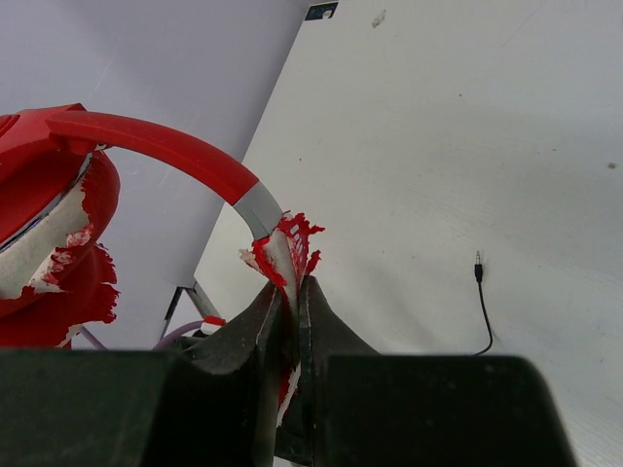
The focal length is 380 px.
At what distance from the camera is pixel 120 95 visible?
75.3cm

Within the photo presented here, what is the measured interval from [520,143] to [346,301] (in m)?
0.305

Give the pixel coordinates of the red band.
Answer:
(166, 147)

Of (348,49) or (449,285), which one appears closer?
(449,285)

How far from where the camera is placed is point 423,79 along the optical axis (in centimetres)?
55.7

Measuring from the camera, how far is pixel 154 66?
30.14 inches

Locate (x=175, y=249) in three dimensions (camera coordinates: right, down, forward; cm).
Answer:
(-33.7, 2.5, 94.1)

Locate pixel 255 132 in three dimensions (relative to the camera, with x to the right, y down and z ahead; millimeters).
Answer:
(-134, -253, 906)

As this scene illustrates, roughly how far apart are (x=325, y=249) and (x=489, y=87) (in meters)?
0.325

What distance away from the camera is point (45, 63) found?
0.671 m

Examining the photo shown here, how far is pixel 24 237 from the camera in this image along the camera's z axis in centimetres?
12.3

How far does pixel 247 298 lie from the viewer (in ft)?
2.482

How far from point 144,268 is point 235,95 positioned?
46.2 cm

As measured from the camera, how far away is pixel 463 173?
0.472m

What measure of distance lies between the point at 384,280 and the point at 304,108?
16.70 inches

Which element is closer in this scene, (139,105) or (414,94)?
(414,94)

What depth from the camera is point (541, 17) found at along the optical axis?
0.445 metres

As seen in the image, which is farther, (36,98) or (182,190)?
(182,190)
